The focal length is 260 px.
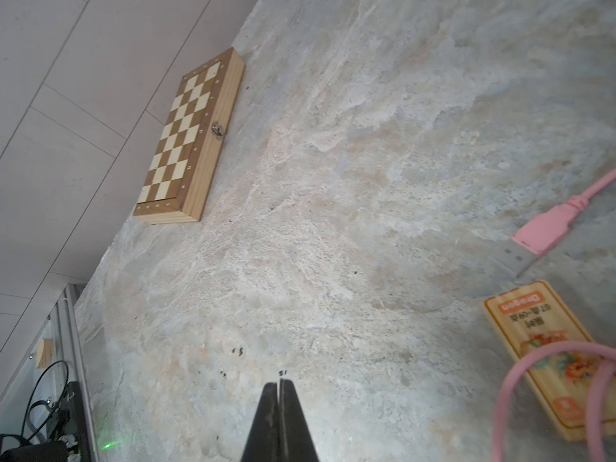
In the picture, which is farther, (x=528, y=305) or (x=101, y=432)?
(x=101, y=432)

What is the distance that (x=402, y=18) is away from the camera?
27.5cm

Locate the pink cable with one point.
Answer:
(513, 384)

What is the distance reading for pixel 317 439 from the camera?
0.169 m

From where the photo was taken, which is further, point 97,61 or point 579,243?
point 97,61

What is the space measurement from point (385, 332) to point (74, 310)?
52.7cm

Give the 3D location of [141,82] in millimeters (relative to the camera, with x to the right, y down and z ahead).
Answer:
(-287, -237, 428)

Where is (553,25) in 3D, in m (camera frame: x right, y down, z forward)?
(0.160, -0.126, 0.204)

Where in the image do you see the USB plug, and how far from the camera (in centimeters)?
(539,234), 15.6 centimeters

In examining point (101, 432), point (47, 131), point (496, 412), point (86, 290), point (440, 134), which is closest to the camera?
point (496, 412)

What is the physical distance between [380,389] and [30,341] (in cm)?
67.3

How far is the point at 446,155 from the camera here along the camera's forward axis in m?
0.203

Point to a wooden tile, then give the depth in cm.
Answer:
(561, 360), 13.1 cm

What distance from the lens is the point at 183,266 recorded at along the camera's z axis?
30.4 cm

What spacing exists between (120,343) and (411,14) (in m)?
0.479

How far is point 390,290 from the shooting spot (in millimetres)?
184

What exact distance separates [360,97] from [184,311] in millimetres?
277

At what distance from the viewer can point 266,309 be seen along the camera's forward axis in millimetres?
226

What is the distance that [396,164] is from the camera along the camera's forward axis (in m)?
0.219

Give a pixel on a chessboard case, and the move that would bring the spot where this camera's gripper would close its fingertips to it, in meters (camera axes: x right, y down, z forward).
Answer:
[189, 139], offset (-0.151, -0.171, 0.253)

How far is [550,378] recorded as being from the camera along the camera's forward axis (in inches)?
5.12
